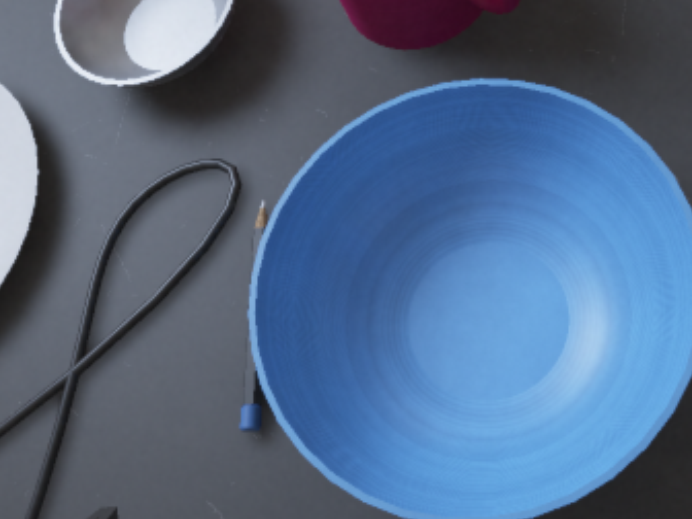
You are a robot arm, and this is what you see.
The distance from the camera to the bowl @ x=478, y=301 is 415 millimetres.
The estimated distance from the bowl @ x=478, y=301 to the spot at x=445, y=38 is 153 millimetres.
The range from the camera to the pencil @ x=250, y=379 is 434 millimetres.
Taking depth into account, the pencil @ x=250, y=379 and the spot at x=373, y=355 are 64 millimetres apart.
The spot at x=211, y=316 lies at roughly 463 millimetres from the camera.
